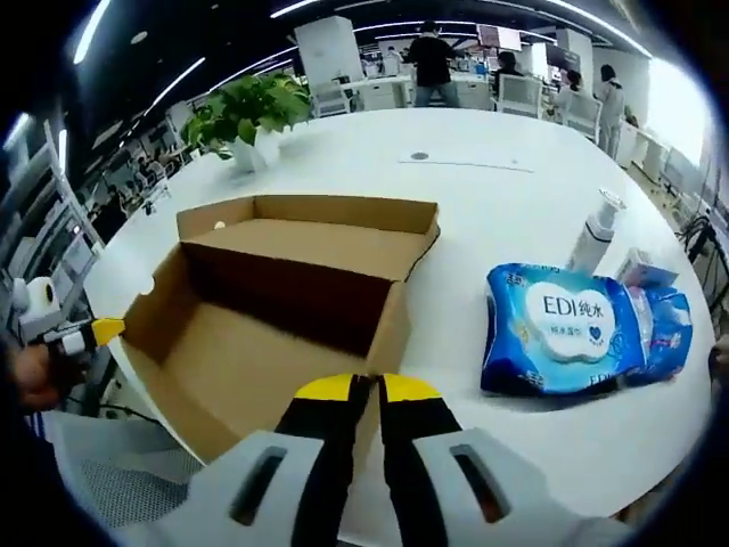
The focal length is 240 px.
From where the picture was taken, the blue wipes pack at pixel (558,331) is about 14 centimeters away.
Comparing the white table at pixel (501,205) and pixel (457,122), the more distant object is pixel (457,122).
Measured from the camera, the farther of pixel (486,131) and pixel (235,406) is pixel (486,131).
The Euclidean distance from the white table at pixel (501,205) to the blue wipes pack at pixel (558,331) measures 23 centimeters.
